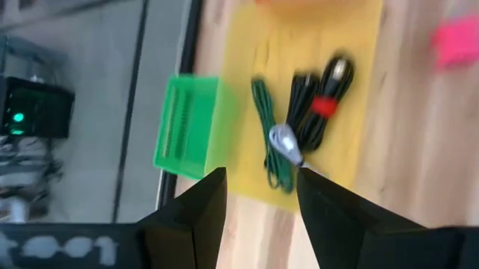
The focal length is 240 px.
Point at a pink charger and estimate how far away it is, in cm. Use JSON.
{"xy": [456, 36], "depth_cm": 23.5}
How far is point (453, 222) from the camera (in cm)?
25.0
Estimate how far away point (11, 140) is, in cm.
221.7
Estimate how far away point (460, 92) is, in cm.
25.5
